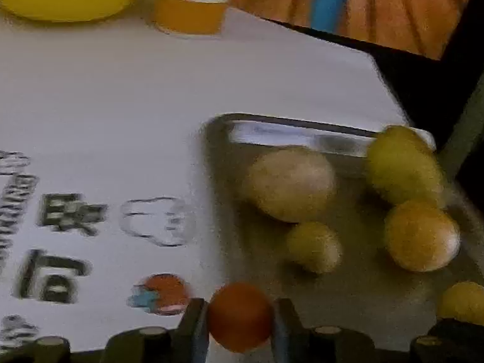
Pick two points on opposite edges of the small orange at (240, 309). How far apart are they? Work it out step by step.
Real span ≈ 2.2 cm
Endpoints: (240, 283), (240, 352)
Span in the image = 352 − 283 = 69 px
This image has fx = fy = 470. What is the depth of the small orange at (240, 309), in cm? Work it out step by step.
Distance from the camera = focal length × real span / span in the image = 470 × 2.2 / 69 = 15.0 cm
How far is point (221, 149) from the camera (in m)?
0.321
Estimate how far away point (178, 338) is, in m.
0.108
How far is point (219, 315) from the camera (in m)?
0.140
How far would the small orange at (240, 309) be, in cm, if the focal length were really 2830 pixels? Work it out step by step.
Distance from the camera = focal length × real span / span in the image = 2830 × 2.2 / 69 = 90.2 cm
